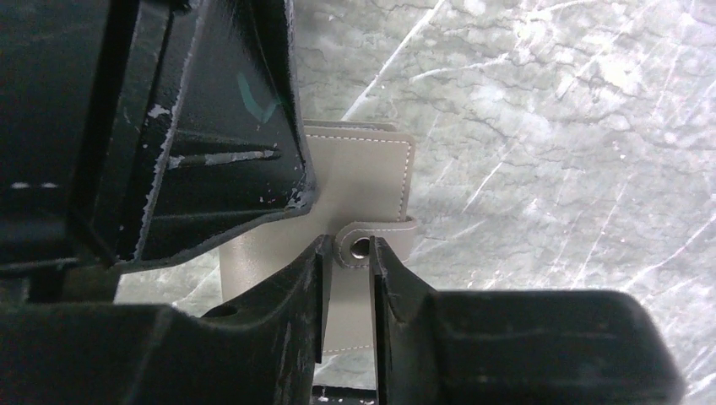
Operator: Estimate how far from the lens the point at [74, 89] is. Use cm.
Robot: 4.1 cm.
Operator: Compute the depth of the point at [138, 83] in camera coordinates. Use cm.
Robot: 5.4 cm.
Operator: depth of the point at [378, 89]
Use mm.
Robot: 154 mm.
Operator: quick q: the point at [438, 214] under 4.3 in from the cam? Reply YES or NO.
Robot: NO.
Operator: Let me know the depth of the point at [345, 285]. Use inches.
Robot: 6.3 in.
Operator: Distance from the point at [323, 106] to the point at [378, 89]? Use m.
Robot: 0.024 m.
